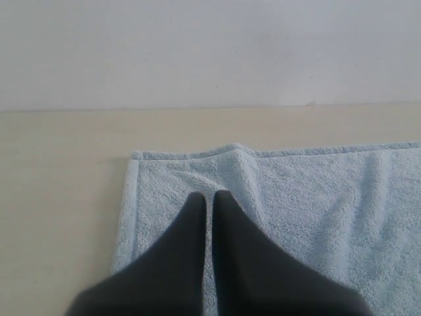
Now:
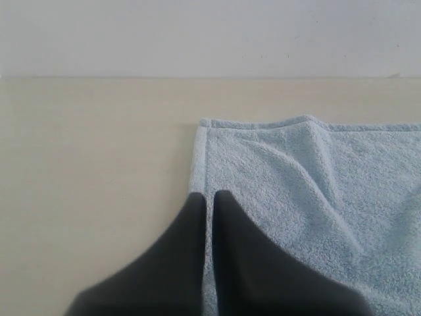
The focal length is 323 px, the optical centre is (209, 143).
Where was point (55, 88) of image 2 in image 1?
out of view
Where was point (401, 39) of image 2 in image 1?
[313, 71]
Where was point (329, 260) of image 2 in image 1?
hidden
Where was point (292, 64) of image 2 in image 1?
[221, 94]
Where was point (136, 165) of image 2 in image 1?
[61, 205]
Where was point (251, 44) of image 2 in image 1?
[181, 76]
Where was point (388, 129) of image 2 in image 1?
[306, 153]
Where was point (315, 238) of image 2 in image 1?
hidden
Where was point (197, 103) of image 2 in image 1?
[129, 135]
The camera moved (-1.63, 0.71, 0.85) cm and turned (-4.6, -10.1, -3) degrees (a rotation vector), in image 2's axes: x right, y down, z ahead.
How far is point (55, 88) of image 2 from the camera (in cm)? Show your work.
In image 1: out of view, so can't triangulate
Depth ≈ 64.6 cm
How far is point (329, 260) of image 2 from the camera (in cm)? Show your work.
In image 1: hidden, so can't triangulate
Depth ≈ 30.3 cm
